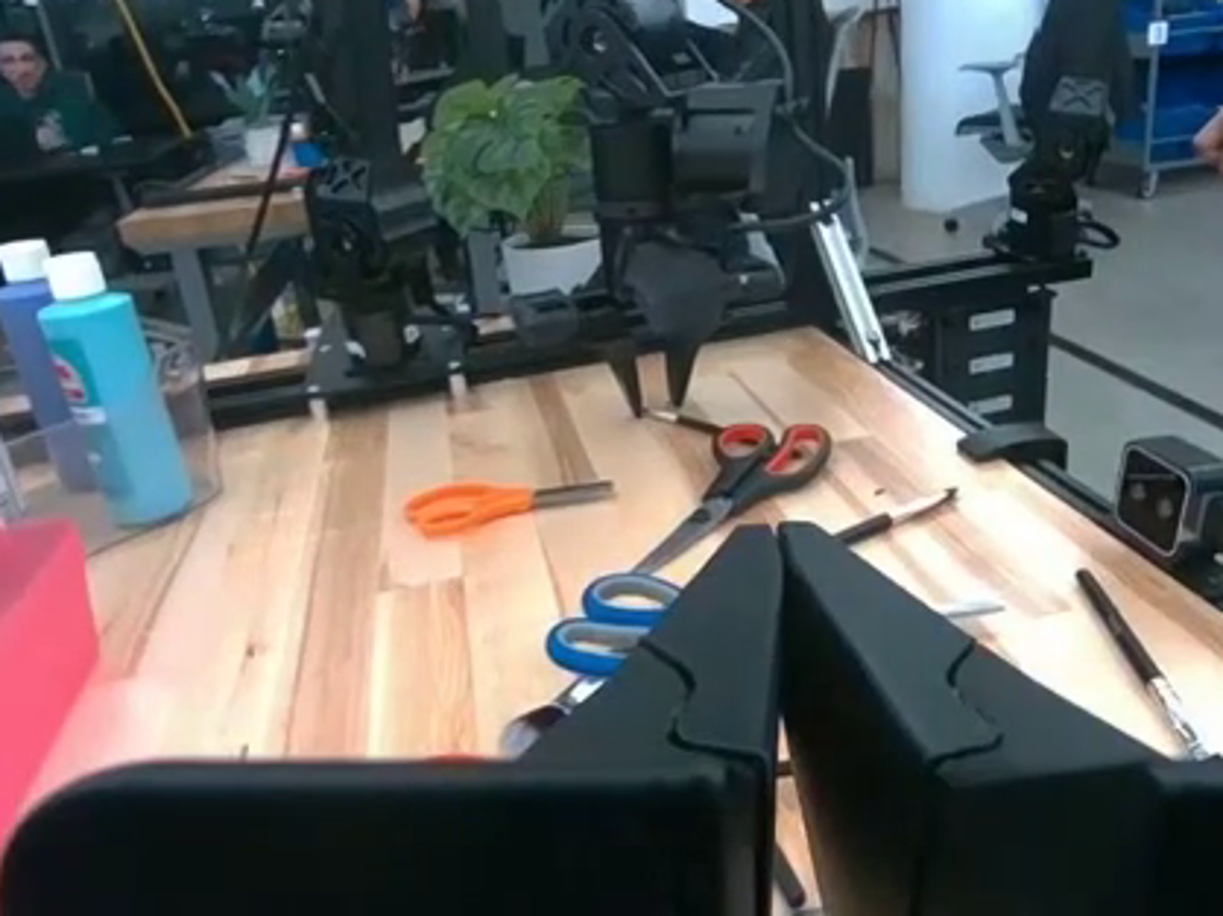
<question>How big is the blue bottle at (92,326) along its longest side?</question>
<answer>16.7 cm, roughly.</answer>
